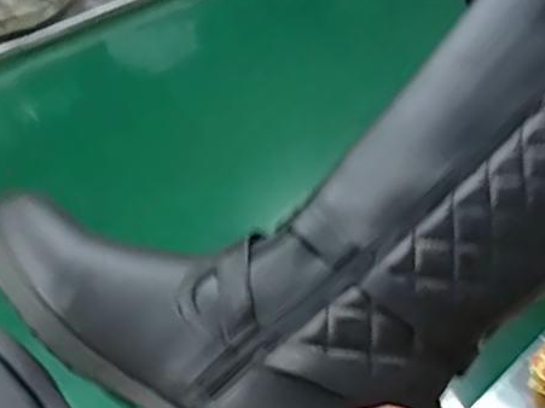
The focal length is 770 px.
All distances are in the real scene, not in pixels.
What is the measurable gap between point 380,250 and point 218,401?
10.7cm

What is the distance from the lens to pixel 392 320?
14.56 inches

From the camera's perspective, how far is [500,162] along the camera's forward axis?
1.334ft

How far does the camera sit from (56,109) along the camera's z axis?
1319mm

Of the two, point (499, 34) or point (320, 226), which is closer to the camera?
point (320, 226)

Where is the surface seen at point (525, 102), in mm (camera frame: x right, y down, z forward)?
(144, -59, 423)

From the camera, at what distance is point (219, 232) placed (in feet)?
4.66

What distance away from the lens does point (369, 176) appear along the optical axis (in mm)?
408

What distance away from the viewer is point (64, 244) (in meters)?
0.41

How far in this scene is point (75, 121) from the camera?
1342 millimetres

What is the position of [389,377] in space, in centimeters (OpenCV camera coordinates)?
(5.6, 8.3, 36.1)

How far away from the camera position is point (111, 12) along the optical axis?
127.1cm

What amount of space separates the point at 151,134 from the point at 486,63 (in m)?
1.01

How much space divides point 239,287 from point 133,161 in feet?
3.39

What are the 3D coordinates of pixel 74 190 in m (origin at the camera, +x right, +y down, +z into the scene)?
(-0.305, -0.018, 1.335)

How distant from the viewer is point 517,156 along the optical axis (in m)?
0.41

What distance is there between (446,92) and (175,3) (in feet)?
3.12

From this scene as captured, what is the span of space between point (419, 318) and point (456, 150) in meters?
0.10

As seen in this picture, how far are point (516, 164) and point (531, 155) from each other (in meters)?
0.01
